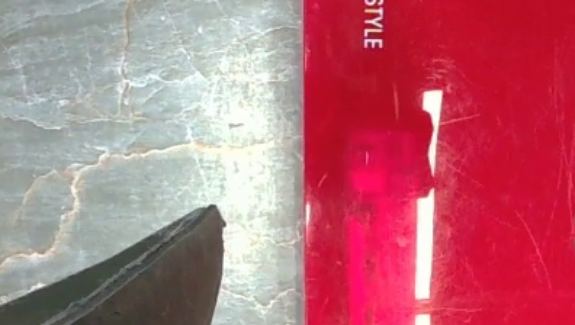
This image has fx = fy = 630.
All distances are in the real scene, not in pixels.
The straight-line distance between point (497, 205) and point (482, 301) is 4.1 centimetres.
Along the camera's viewing axis, point (497, 205) is 24.3 centimetres out.
The distance from the camera to point (156, 163) is 26.8 centimetres.
